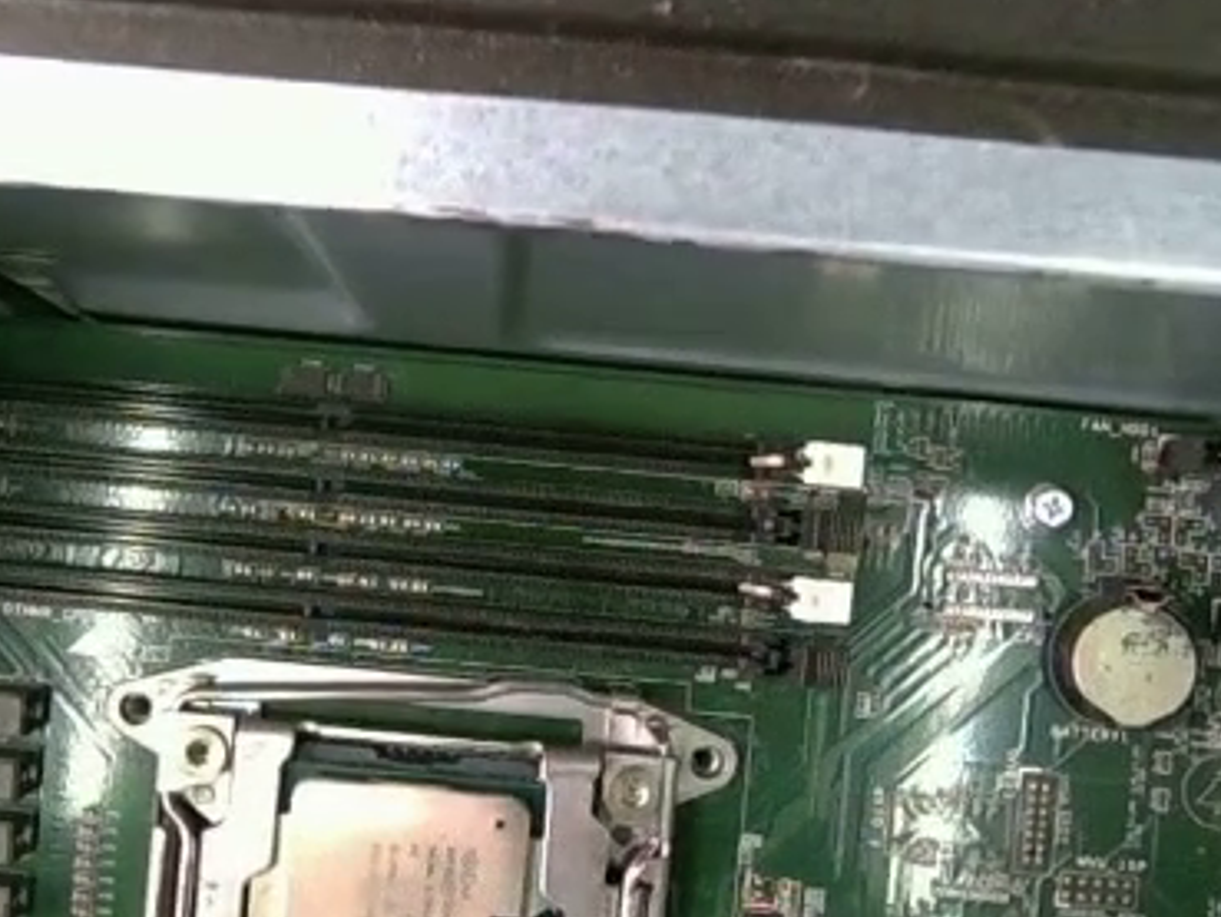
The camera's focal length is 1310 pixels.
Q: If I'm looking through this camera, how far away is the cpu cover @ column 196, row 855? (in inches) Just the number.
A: 8.3
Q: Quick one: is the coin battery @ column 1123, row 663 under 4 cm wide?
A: Yes
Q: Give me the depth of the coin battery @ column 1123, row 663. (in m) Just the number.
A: 0.208
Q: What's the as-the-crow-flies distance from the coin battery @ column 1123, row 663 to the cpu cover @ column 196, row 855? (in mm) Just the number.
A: 152
